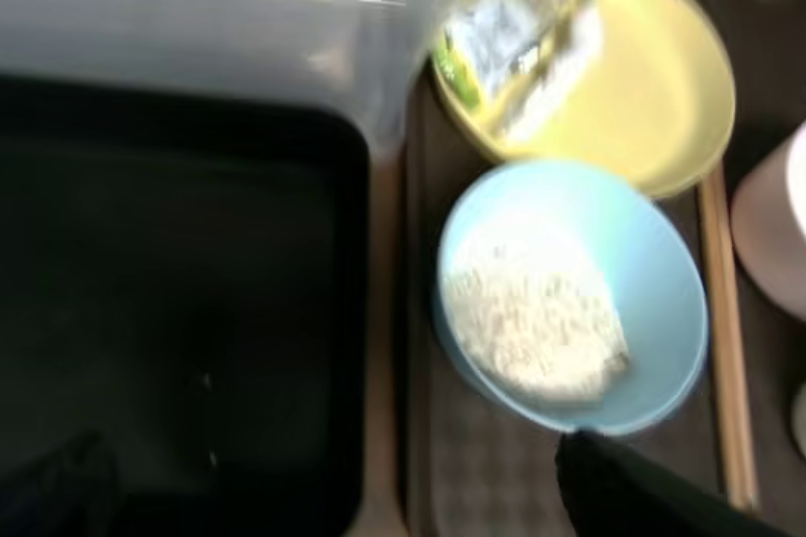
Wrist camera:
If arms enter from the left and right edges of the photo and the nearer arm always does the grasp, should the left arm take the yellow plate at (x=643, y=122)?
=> No
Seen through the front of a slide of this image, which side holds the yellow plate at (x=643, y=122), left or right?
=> Right
